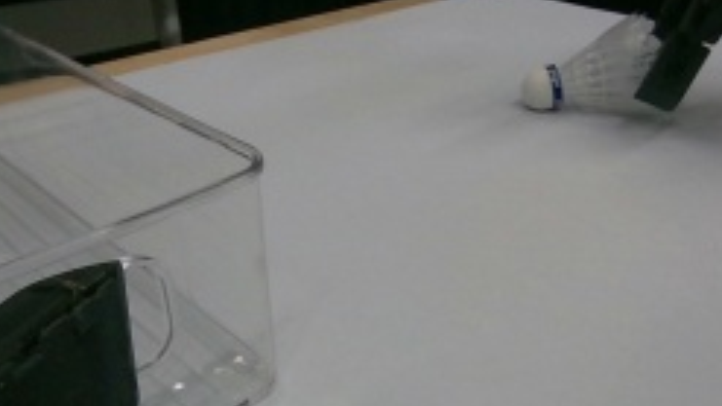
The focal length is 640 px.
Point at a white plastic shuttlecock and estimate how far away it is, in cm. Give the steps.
Pixel: (594, 83)
Edge pixels: (580, 50), (614, 108)
Size in the image = √((614 - 580)² + (108 - 50)²) = 67 px
True size ≈ 4.2 cm
Depth = focal length · true size / size in the image = 640 · 4.2 / 67 = 40.1 cm
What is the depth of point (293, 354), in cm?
21.5
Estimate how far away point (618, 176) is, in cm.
33.2
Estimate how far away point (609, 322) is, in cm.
23.4
